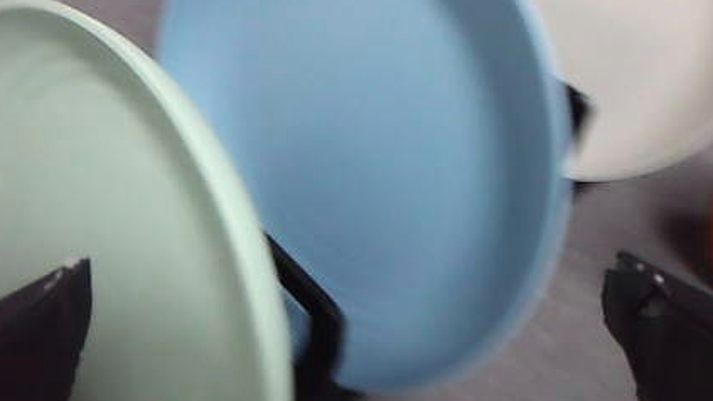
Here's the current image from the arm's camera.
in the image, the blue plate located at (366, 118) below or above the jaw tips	above
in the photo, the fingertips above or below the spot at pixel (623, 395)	above
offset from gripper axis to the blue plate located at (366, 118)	right 6 millimeters, down 34 millimeters
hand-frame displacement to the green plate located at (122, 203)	left 75 millimeters, down 38 millimeters, forward 109 millimeters
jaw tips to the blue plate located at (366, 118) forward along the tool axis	177 millimeters
